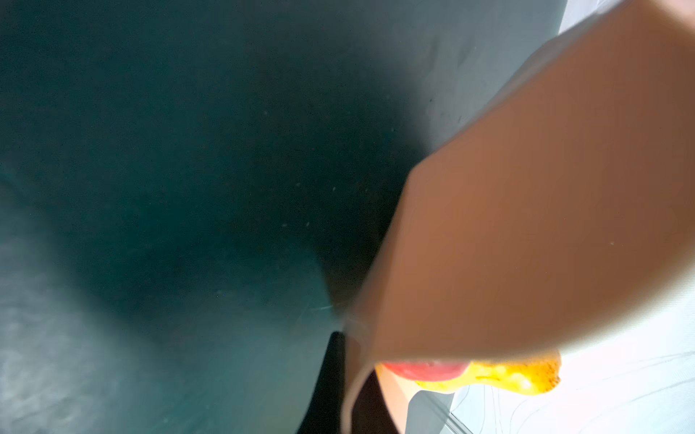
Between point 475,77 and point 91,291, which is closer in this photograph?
point 91,291

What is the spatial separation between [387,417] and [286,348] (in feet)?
0.230

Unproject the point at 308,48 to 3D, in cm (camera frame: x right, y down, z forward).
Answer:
(-1.1, -4.8, 7.5)

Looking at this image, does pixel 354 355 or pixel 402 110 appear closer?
pixel 354 355

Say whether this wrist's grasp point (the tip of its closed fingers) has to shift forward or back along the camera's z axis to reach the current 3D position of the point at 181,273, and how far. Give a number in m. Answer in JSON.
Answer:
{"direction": "back", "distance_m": 0.020}

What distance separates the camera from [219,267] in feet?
0.267

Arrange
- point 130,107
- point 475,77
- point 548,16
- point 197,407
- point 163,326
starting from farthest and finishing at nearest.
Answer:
point 548,16 > point 475,77 > point 197,407 > point 163,326 > point 130,107

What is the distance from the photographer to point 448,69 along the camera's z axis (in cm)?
12.6

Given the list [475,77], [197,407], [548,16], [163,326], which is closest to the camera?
[163,326]

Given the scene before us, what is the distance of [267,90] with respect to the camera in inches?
2.81

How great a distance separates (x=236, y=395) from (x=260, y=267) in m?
0.062

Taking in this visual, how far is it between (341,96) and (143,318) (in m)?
0.091

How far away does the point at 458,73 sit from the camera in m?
0.133

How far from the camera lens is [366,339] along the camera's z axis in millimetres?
77

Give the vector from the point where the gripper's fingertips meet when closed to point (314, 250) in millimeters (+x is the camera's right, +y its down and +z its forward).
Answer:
(-13, -36, 13)

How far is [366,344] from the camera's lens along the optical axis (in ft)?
0.253

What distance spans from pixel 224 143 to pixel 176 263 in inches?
1.42

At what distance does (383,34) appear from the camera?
3.60 inches

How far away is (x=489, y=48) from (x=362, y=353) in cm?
17.2

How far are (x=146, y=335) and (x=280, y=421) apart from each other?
10.1 cm

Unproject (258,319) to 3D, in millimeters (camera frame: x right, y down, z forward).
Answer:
(-36, 41, 101)

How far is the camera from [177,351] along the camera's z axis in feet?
0.272

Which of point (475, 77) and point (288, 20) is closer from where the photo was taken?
point (288, 20)

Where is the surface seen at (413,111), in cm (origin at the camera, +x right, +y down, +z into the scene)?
(3.3, -4.7, 11.9)

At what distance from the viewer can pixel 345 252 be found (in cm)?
12.2

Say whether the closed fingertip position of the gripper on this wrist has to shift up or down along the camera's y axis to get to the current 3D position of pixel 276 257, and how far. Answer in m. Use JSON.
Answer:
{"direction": "up", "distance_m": 0.035}

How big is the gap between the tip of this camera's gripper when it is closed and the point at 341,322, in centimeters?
4.8
